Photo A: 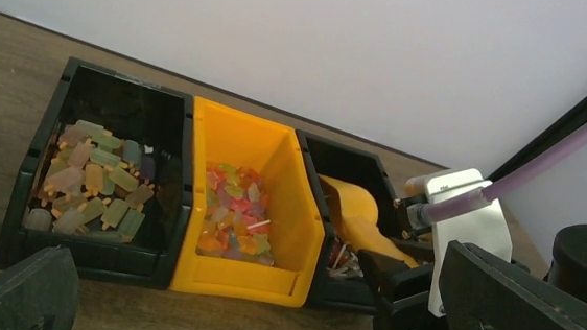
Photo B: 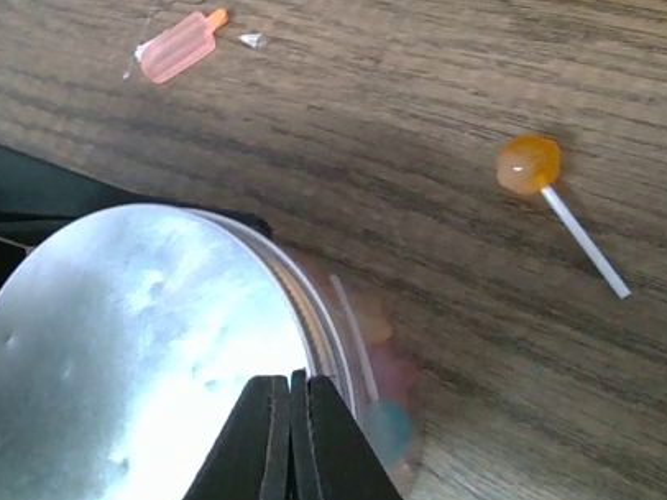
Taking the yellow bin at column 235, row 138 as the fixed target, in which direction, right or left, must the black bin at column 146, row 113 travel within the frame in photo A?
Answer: Right
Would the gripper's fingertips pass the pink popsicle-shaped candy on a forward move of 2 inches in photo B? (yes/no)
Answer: No
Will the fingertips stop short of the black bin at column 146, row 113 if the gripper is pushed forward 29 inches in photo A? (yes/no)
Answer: No
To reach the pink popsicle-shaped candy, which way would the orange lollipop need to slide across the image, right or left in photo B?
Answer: Left
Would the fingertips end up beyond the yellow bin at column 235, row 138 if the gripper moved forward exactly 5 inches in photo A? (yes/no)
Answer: No
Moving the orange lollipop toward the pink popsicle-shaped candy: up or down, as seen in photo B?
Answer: Up
